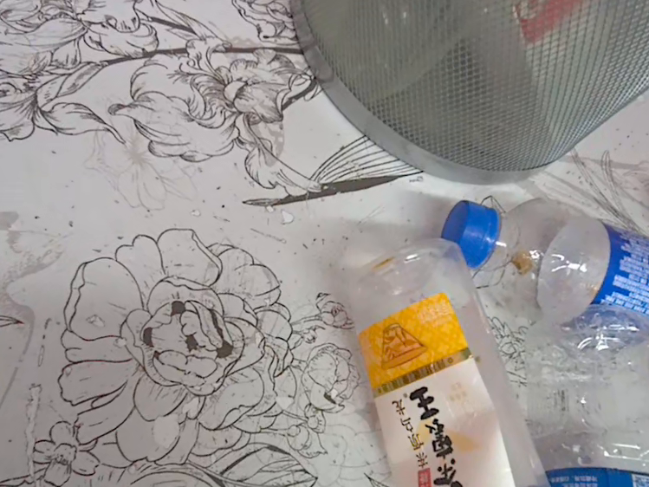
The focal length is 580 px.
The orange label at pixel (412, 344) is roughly 1 inch across.
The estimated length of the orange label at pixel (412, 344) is 2 inches.
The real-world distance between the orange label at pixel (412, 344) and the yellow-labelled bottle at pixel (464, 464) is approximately 2 inches.
